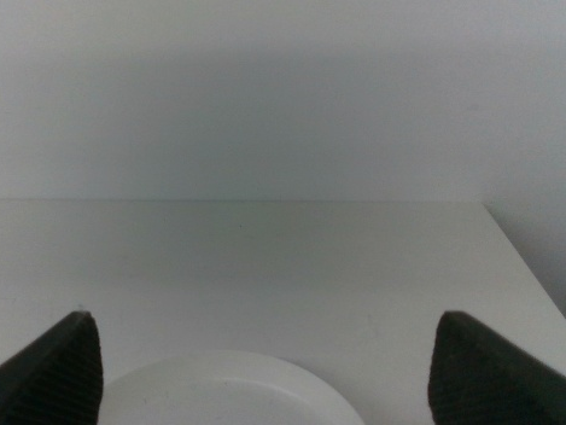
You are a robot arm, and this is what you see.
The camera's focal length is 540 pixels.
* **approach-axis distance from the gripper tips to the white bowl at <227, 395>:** 20 centimetres
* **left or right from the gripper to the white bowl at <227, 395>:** left
